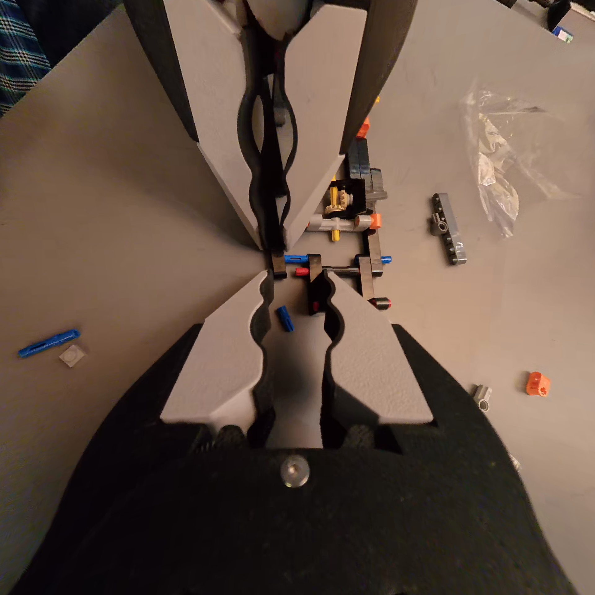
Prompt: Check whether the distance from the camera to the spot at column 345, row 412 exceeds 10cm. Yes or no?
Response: no

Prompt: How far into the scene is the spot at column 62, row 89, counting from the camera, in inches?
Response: 6.2in.

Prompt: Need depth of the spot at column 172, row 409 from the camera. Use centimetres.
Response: I'd estimate 6.4cm.

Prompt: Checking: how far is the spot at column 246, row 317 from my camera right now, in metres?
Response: Depth: 0.096m.

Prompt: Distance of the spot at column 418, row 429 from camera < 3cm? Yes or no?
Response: no

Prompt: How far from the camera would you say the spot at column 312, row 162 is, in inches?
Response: It's roughly 4.3in from the lens.

